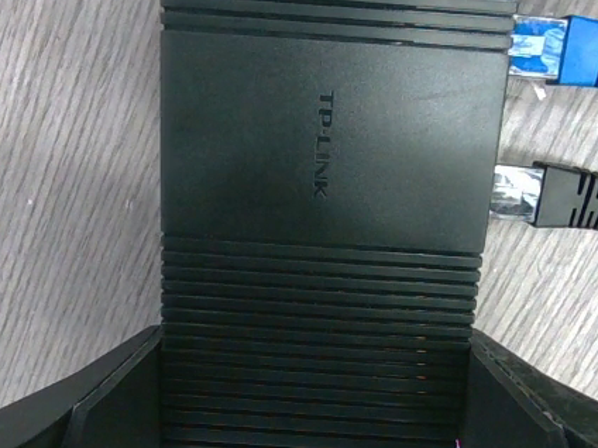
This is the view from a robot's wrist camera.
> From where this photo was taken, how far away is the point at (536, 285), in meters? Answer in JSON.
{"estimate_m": 0.151}
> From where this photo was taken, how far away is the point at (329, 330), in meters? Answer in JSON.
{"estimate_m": 0.123}
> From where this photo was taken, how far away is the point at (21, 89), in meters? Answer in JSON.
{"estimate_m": 0.143}
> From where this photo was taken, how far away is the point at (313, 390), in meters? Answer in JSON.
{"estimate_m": 0.125}
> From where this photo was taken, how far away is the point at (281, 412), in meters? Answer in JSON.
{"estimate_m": 0.127}
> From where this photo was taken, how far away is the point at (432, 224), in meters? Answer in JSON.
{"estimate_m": 0.118}
